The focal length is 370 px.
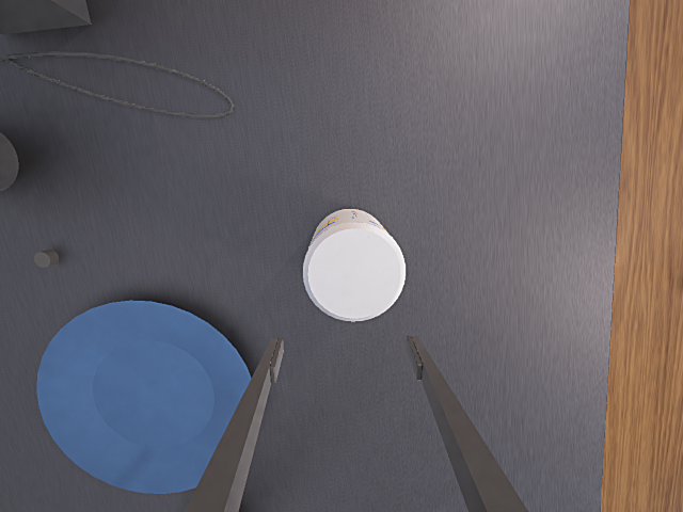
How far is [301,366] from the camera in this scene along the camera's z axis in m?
0.396

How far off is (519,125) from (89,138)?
40.3 centimetres

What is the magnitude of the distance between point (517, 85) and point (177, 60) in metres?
0.309

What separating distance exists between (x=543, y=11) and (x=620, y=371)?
1.169 meters

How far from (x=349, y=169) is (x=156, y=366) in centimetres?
28.9

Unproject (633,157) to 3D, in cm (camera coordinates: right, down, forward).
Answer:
(77.0, -26.0, 96.8)

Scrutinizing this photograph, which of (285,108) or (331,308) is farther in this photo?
(285,108)

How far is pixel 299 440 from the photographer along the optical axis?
0.416 meters

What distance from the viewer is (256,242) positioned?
1.201ft

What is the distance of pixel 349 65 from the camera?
0.332 meters

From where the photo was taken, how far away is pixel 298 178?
35.3 centimetres

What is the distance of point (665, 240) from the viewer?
101.8 centimetres

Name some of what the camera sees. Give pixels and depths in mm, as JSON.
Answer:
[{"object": "cap", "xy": [46, 258], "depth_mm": 355}, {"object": "can", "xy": [353, 267], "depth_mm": 259}, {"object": "plate", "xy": [140, 394], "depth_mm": 397}]

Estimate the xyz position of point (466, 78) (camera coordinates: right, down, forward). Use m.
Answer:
(0.115, -0.162, 0.335)

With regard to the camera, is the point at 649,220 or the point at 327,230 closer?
the point at 327,230

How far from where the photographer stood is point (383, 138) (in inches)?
13.61

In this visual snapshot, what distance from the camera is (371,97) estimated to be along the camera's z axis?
1.108 feet
